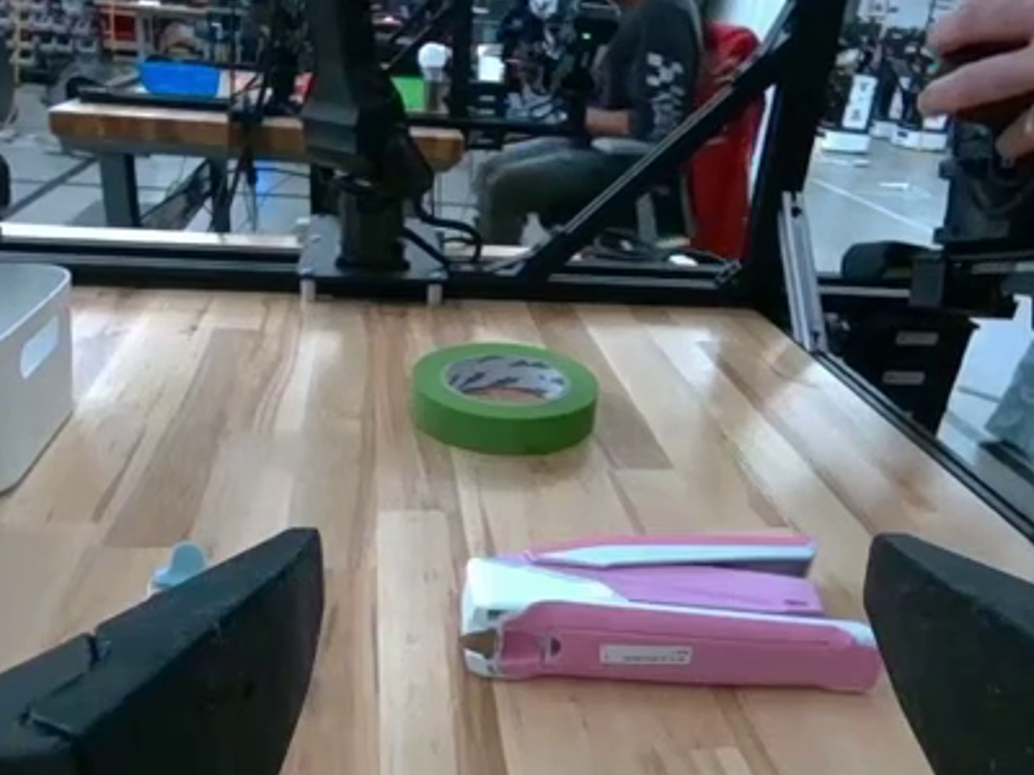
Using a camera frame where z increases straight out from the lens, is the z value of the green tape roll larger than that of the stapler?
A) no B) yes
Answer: B
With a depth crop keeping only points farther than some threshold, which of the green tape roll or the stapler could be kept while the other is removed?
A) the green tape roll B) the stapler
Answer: A
